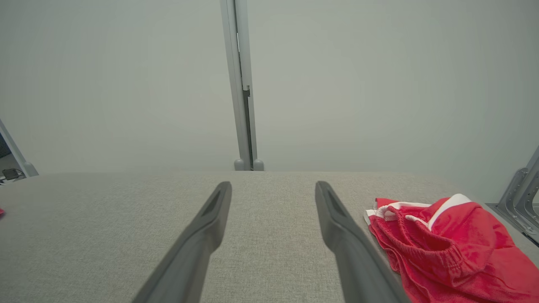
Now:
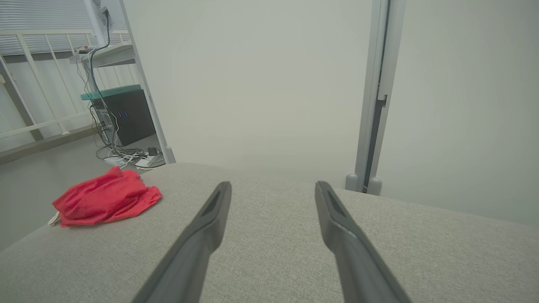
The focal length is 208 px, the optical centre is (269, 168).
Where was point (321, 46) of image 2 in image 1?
[183, 41]
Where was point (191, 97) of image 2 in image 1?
[46, 99]
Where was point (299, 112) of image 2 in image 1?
[176, 106]
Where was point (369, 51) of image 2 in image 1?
[226, 46]
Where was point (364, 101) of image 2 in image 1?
[232, 92]
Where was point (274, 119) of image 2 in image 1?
[152, 115]
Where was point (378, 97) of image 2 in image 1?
[243, 88]
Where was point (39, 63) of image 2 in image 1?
out of view
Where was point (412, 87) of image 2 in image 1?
[266, 78]
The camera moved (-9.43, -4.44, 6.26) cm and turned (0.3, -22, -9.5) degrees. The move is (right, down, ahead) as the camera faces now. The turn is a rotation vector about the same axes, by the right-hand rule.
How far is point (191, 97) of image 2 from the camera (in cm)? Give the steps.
In image 1: (46, 99)
Lens distortion: too large to triangulate
Depth ~ 91.8 cm
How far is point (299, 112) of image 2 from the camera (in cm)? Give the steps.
In image 1: (176, 106)
Lens distortion: small
With the camera's turn undone = (176, 106) rotated by (-0.3, 22, 9.5) degrees = (271, 105)
Shift in x = 271 - 299 = -28 px
Pixels from centre = 271 - 269 = 2 px
Depth = (focal length * move right - pixels from centre * move ahead) / shift = (208 * (-9.43) - 2 * 6.26) / (-28) = (-1961.44 - 12.52) / (-28) = -1973.96 / (-28) = 70.5 cm
